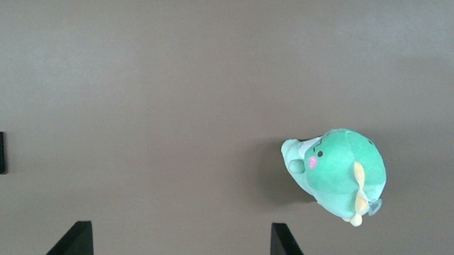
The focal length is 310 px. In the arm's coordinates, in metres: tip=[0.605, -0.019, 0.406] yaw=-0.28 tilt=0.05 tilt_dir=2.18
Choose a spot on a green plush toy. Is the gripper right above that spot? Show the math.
Green plush toy: pixel (338, 165)
Where the gripper would land: (206, 133)
Offset right in the picture ≈ 0.178 m
Offset up in the picture ≈ -0.022 m
Picture right, in the arm's axes = (cos(yaw), sin(yaw)) = (cos(-0.28), sin(-0.28)) = (0.961, -0.276)
Picture up, in the arm's axes = (-sin(yaw), cos(yaw)) = (0.276, 0.961)
Move = offset right * picture right + offset up * picture up = 0.178 * (0.961, -0.276) + (-0.022) * (0.276, 0.961) = (0.165, -0.070) m
New position = tip + move = (0.605, -0.019) + (0.165, -0.070) = (0.770, -0.089) m
Distance to move = sqrt(0.165^2 + (-0.070)^2) = 0.179 m
Lined up (within 0.02 m)? 0.179 >= 0.02, so no
